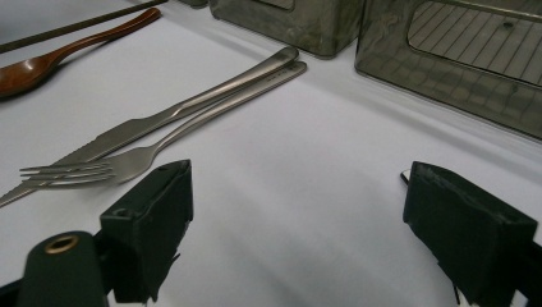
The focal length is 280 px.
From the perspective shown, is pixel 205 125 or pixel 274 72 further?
pixel 274 72

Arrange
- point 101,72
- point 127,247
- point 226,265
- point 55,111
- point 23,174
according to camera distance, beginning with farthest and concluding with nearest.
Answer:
point 101,72, point 55,111, point 23,174, point 226,265, point 127,247

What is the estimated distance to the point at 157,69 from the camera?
236 mm

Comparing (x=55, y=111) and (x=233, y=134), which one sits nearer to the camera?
(x=233, y=134)

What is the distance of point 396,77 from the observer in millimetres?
192

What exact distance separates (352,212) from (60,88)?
25.0 cm

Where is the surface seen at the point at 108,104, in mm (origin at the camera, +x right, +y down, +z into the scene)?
(-125, -38, 211)

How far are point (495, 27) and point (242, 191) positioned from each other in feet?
0.838

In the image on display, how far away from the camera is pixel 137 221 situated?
0.060 meters

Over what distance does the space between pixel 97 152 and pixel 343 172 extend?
152 millimetres

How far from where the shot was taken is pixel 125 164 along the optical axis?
167 millimetres

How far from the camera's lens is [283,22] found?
227mm

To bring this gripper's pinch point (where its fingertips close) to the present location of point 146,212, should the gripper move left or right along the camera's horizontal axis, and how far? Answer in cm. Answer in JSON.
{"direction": "left", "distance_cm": 3.7}

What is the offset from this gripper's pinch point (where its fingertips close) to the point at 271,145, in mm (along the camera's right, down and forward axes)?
(-8, -12, 59)

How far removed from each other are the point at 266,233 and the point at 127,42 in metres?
0.244

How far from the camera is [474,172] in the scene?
5.83 inches

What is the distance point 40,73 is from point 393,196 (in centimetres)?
28.3

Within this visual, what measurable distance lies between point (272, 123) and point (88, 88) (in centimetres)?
16.1

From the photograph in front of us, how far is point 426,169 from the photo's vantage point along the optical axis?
0.085 meters

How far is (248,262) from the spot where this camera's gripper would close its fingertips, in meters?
0.050

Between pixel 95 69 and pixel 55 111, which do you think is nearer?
pixel 55 111

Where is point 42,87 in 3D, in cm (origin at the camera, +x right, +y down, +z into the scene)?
(-19.4, -5.6, 23.5)

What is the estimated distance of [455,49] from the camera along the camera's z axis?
8.66 inches

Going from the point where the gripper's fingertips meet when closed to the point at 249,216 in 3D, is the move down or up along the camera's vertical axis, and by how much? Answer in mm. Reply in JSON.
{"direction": "down", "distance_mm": 26}

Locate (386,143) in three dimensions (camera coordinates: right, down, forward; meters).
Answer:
(0.068, -0.006, 0.164)

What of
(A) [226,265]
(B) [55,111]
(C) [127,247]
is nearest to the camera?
(C) [127,247]

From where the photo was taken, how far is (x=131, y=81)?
0.750 feet
